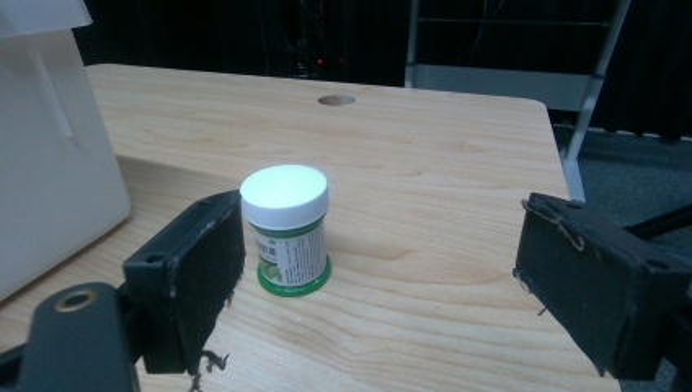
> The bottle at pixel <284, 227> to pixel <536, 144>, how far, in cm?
around 28 cm
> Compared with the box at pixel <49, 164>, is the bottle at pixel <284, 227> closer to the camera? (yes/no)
yes
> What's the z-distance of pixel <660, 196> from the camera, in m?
around 1.26 m
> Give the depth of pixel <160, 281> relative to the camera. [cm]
around 6 cm
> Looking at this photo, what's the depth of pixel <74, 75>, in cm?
around 18 cm
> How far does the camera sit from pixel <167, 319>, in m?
around 0.06 m
